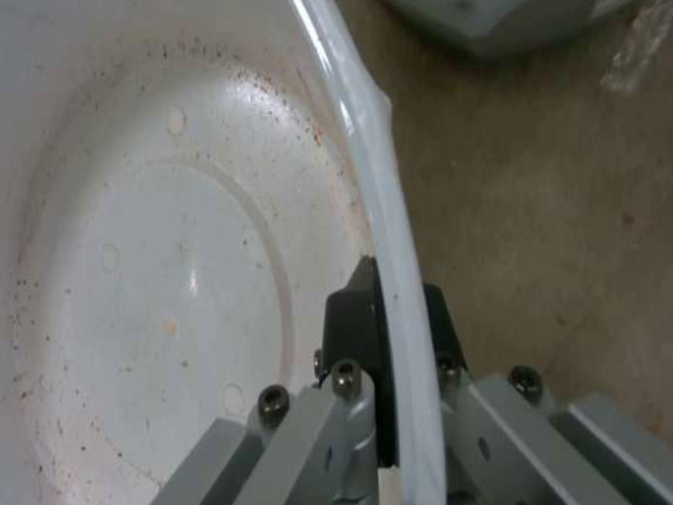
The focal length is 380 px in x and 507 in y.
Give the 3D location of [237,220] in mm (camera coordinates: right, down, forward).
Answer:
(-49, -12, 187)

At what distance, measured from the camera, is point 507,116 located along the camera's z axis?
0.596 meters

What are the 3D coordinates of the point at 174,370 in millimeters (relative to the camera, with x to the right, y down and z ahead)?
(-82, 45, 193)

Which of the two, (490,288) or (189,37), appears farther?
(490,288)

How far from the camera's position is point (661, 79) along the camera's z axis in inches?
20.29

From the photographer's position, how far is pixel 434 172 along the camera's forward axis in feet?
2.092

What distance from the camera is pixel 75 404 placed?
0.636ft

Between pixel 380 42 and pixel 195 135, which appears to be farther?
pixel 380 42

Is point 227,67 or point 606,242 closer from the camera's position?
point 227,67

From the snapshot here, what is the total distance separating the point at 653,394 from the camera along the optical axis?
1.811ft

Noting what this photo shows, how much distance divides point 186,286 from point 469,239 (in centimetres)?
52.2

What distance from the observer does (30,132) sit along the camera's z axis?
0.182 metres

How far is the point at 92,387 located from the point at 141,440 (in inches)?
1.31

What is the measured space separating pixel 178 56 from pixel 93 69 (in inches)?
1.63

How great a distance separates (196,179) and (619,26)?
0.621m

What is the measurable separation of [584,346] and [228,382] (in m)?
0.590

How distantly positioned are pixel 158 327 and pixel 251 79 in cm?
10.4

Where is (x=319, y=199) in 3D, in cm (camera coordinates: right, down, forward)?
(-0.8, -1.9, 17.8)

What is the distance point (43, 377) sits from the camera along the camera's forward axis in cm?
19.4

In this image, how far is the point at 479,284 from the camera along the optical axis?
61.7 centimetres

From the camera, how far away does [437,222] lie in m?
0.638
